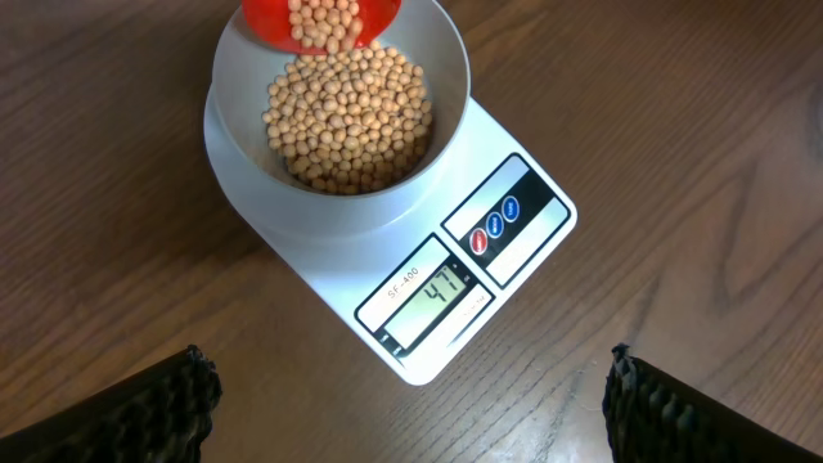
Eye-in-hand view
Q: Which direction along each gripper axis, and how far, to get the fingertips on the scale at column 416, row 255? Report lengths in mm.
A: 1 mm to the right, 49 mm down, 146 mm forward
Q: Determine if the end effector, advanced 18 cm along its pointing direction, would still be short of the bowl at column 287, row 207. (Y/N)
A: N
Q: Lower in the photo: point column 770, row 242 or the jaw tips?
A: the jaw tips
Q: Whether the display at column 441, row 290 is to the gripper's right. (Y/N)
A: Y
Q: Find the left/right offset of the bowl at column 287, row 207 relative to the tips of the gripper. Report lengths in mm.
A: 60 mm to the left
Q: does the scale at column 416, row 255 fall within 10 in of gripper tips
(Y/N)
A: Y
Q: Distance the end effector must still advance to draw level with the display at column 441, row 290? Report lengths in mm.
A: 138 mm
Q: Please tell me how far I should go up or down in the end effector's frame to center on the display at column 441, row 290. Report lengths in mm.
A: 68 mm down
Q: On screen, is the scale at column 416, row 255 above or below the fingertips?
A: above
